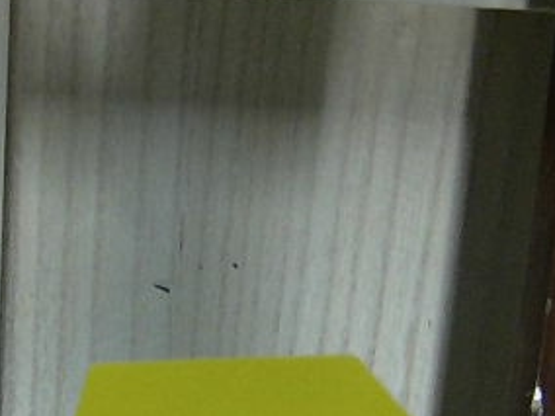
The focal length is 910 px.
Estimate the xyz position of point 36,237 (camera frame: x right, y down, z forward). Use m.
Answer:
(-0.074, 0.009, 0.273)

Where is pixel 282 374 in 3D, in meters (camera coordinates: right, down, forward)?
(0.001, 0.028, 0.157)

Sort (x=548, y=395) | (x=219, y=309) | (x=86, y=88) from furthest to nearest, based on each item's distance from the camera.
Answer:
(x=219, y=309)
(x=86, y=88)
(x=548, y=395)

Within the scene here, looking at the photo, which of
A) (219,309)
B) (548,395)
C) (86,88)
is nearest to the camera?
(548,395)

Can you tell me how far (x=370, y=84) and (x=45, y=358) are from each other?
0.13 metres

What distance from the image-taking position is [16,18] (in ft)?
0.85

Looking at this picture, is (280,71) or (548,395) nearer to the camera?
(548,395)

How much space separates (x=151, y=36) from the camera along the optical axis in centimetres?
26.8

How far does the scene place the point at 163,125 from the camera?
0.901 ft

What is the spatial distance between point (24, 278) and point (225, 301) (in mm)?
64

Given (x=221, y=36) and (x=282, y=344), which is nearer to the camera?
(x=221, y=36)

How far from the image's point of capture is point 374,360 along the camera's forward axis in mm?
306

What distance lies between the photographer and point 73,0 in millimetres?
261

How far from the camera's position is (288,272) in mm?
293

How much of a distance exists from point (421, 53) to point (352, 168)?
0.04m

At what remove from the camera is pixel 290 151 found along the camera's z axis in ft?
0.93

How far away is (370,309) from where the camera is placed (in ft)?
0.99

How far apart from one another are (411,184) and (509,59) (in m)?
0.05

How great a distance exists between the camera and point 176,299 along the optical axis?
28.7 centimetres

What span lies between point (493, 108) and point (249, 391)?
0.574ft

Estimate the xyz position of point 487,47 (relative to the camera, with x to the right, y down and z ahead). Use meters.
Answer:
(0.064, -0.050, 0.290)

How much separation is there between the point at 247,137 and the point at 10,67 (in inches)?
2.95

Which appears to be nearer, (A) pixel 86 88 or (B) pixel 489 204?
(A) pixel 86 88
